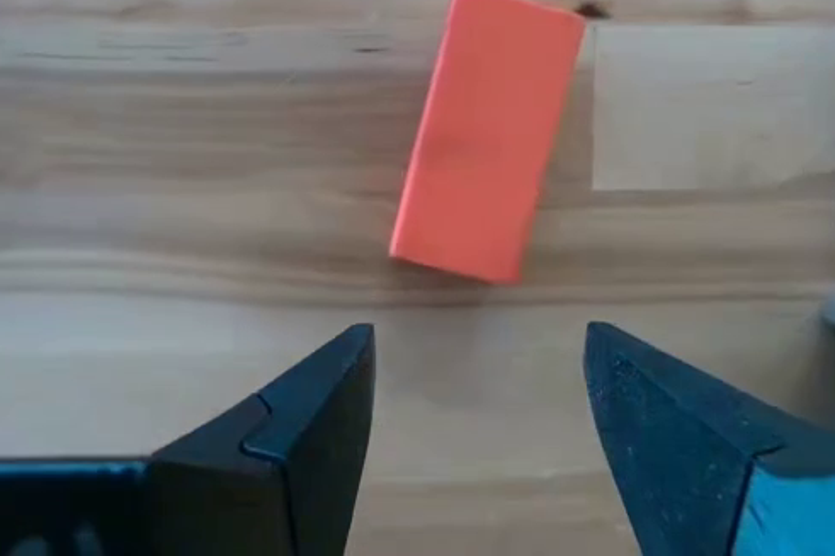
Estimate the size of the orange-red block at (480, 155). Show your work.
Physical size ≈ 6.1 cm
Edges: (450, 271), (522, 0)
Size in the image = √((522 − 450)² + (271 − 0)²) = 280 px
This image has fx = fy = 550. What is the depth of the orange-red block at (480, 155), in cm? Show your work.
Distance from the camera = focal length × physical size / size in the image = 550 × 6.1 / 280 = 12.0 cm
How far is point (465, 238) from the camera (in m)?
0.12
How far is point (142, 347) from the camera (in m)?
0.15
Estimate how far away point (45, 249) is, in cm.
14.7
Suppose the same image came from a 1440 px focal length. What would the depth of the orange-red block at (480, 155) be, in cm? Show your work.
Distance from the camera = focal length × physical size / size in the image = 1440 × 6.1 / 280 = 31.4 cm
